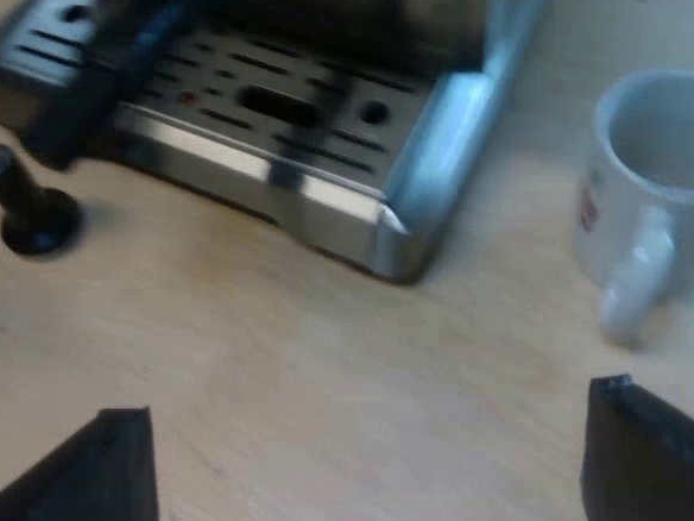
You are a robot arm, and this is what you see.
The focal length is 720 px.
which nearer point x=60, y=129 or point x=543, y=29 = point x=60, y=129
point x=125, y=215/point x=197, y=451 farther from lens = point x=125, y=215
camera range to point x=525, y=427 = 39 centimetres
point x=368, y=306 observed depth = 43 centimetres
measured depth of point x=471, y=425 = 39 centimetres
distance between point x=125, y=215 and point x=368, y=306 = 17 centimetres
